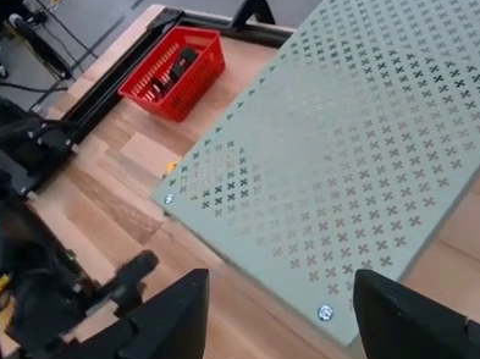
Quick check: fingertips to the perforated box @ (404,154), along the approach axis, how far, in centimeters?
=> 17.5 cm.
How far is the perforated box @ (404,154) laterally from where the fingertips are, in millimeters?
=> 99 mm to the right.
